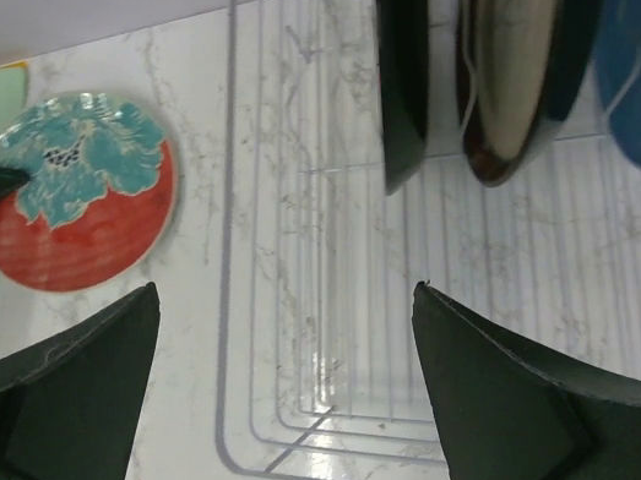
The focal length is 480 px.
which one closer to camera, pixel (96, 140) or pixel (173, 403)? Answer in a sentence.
That would be pixel (173, 403).
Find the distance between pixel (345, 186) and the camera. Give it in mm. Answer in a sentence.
I'd say 411mm.
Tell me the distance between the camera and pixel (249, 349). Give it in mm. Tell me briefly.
417mm from the camera.
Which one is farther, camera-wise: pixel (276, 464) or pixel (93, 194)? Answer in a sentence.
Pixel (93, 194), it's more distant.
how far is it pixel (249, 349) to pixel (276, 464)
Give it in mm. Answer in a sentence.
I get 95mm.
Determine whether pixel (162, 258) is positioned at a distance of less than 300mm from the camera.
No
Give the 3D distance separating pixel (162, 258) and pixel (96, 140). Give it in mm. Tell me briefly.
About 163mm apart.
